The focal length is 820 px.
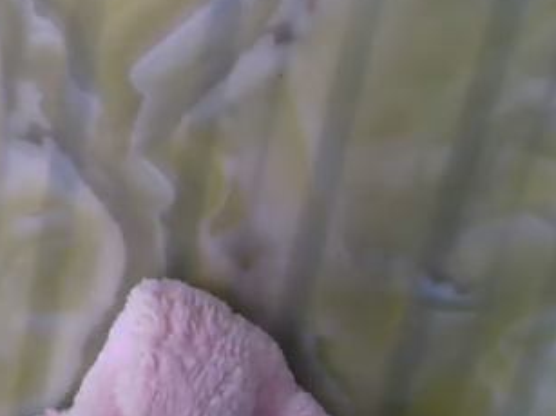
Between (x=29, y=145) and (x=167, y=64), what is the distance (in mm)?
49

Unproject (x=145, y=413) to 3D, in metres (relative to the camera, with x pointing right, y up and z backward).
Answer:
(-0.028, -0.044, -0.171)

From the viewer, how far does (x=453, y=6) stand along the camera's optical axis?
0.241m

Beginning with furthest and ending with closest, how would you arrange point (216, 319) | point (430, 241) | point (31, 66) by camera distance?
1. point (430, 241)
2. point (31, 66)
3. point (216, 319)

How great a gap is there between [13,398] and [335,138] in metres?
0.137

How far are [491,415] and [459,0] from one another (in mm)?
134

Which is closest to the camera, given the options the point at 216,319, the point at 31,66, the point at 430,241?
the point at 216,319

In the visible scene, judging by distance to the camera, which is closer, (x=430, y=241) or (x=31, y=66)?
(x=31, y=66)

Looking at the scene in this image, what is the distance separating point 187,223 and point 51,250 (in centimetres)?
4.4

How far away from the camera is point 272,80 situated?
244mm

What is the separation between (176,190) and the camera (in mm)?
252

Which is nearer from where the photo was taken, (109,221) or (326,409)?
(109,221)

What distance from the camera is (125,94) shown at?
0.243 meters

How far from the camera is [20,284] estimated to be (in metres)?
0.258

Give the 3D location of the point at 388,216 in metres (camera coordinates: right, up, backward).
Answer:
(0.034, -0.003, -0.257)

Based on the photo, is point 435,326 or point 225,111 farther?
point 435,326

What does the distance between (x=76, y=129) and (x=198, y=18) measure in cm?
5.0

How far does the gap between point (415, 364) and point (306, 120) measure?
89 mm

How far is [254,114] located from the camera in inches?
9.72

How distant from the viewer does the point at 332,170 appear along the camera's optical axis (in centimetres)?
25.3

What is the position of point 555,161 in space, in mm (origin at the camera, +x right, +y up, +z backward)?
(83, 14, -255)

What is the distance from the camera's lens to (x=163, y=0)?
9.32 inches

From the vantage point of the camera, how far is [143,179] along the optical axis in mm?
251
